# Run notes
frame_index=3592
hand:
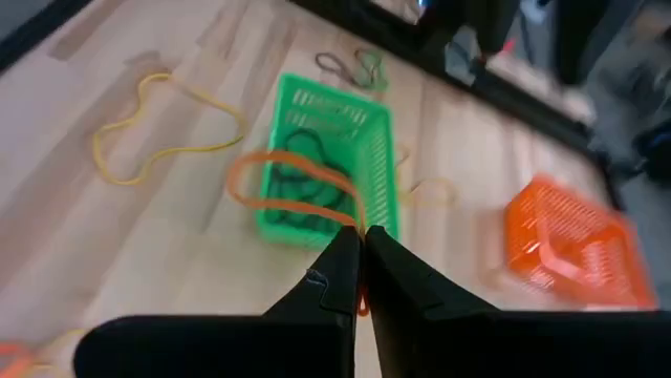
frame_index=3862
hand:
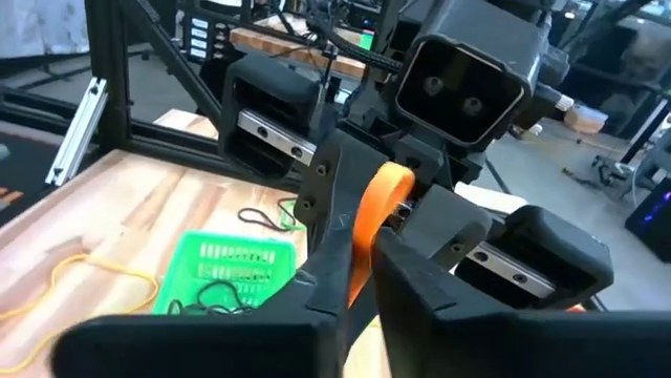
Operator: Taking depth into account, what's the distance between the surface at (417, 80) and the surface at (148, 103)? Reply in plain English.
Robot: They're about 276.9 centimetres apart.
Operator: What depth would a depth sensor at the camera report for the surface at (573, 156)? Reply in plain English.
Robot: I'd estimate 404.7 centimetres.
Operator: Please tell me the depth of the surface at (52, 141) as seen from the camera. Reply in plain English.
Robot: It's about 49.7 centimetres away.
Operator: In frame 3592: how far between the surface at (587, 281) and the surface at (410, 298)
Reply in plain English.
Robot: ~37.3 centimetres
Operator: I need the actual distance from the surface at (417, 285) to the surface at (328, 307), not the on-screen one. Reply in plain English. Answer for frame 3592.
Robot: approx 2.0 centimetres
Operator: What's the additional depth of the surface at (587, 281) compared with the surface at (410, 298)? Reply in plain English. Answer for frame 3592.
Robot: It's 27.6 centimetres farther away.
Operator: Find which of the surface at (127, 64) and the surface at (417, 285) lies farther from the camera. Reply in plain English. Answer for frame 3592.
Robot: Looks like the surface at (127, 64).
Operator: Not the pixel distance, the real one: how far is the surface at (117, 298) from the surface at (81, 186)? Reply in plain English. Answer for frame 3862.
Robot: I get 19.5 centimetres.
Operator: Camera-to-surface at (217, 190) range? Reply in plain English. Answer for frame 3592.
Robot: The camera is 28.8 centimetres from the surface at (217, 190).
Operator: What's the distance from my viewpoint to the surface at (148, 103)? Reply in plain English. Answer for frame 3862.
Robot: Estimated at 247.3 centimetres.
